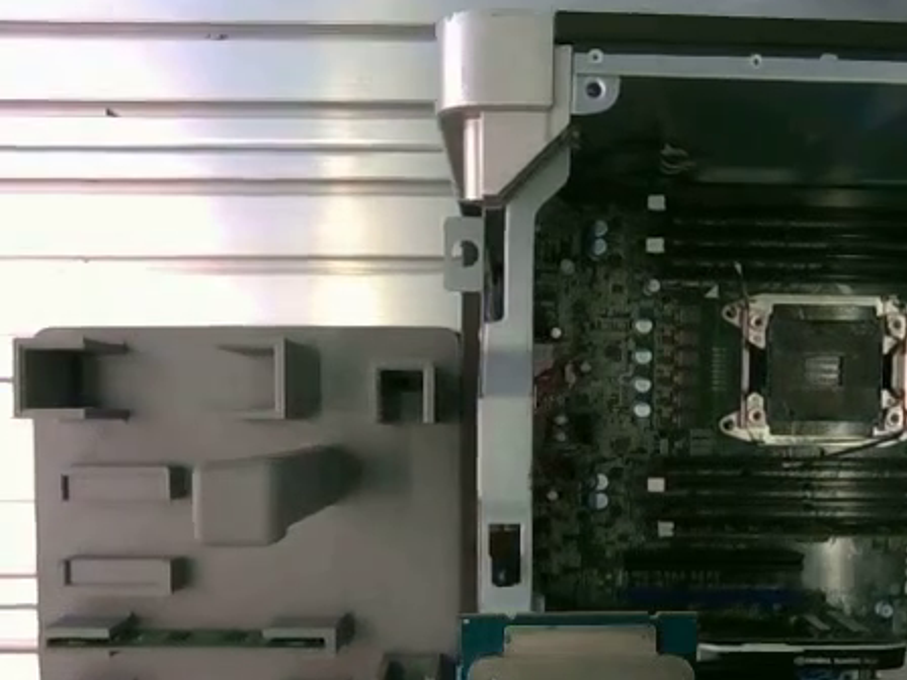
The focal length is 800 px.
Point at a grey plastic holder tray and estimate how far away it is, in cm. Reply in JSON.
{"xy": [248, 486], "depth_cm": 27.0}
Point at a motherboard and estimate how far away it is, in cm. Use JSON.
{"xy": [814, 423], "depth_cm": 39.9}
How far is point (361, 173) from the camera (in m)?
0.409
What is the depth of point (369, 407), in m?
0.407
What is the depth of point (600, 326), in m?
0.397
